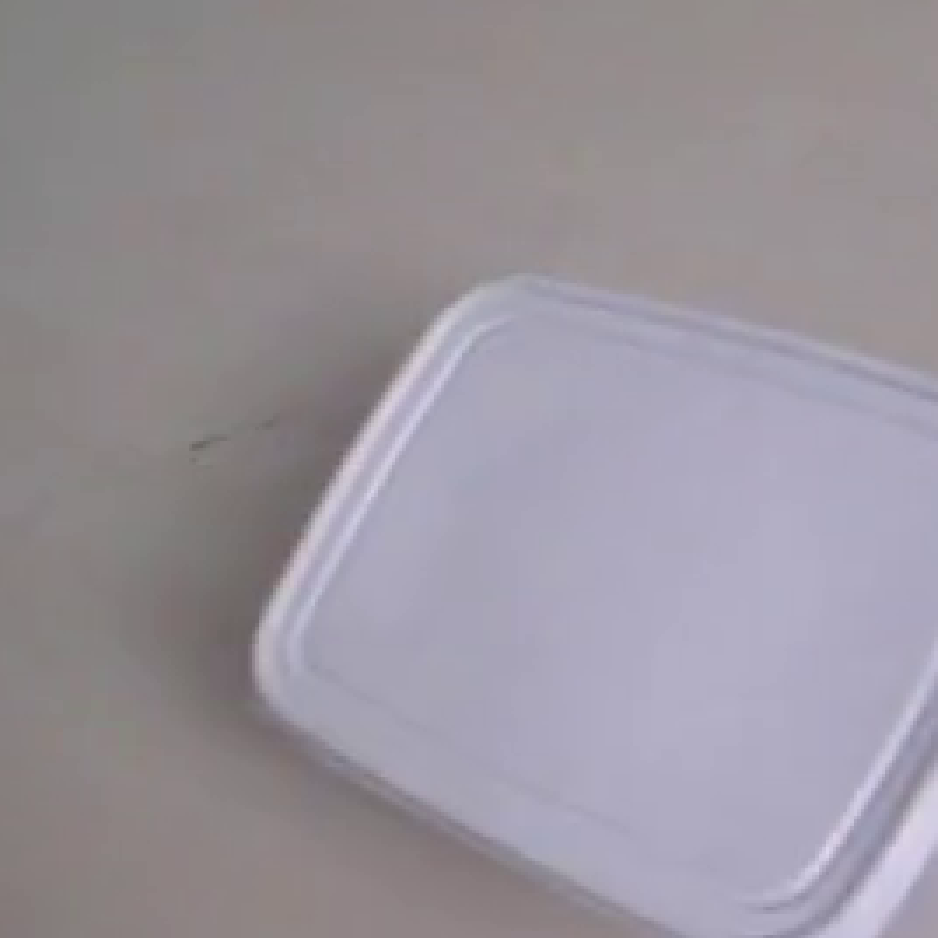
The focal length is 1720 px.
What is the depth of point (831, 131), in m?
0.50
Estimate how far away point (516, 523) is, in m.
0.40
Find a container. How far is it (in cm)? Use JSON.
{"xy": [666, 621], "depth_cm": 37.3}
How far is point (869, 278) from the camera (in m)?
0.47
